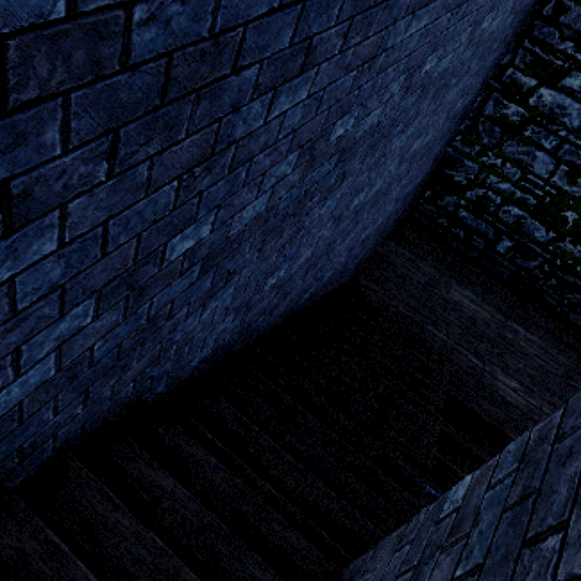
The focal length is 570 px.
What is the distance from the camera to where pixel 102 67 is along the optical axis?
4.41 ft

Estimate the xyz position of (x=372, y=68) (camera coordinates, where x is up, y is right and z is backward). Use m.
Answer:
(1.32, 0.47, -3.32)

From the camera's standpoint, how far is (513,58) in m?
8.64

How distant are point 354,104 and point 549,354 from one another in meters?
7.78

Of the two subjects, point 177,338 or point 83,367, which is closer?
point 83,367

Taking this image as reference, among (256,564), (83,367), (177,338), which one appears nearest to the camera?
(83,367)

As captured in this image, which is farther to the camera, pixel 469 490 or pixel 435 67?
pixel 435 67

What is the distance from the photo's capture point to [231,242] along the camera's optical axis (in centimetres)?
310

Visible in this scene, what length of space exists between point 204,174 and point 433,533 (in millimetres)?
1648

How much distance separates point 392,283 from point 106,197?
331 inches

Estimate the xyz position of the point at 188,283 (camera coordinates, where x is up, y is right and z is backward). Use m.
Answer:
(0.05, -0.54, -2.93)

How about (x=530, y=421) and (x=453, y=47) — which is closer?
(x=453, y=47)

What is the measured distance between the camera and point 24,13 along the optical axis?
3.45ft

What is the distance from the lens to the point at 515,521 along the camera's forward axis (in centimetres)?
173

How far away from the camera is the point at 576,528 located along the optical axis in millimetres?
1411

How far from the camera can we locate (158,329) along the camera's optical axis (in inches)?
117

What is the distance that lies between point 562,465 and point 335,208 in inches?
138

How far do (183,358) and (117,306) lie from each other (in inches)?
58.4

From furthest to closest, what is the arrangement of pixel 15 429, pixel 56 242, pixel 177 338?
1. pixel 177 338
2. pixel 15 429
3. pixel 56 242

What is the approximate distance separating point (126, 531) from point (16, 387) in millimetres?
1058

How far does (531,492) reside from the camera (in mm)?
1762

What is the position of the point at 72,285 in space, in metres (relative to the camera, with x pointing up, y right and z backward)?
(0.02, -0.76, -1.91)

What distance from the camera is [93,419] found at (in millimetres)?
2999
